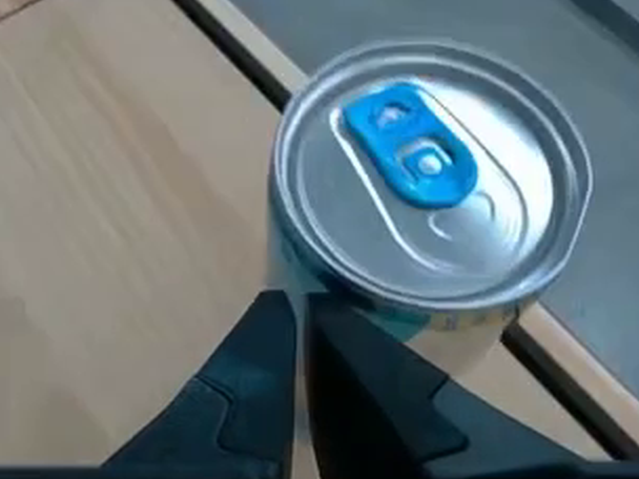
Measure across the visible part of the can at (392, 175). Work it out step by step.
True size: about 4.8 cm
Edge pixels: (278, 130), (572, 246)
Apparent size = sqrt((572 - 278)^2 + (246 - 130)^2) = 316 px
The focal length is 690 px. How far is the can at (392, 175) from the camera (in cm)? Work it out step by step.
Depth = focal length * true size / apparent size = 690 * 4.8 / 316 = 10.5 cm
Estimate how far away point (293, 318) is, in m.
0.09
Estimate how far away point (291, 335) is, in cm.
8.7
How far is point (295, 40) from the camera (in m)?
1.47
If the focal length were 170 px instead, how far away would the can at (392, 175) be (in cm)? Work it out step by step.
Depth = focal length * true size / apparent size = 170 * 4.8 / 316 = 2.6 cm
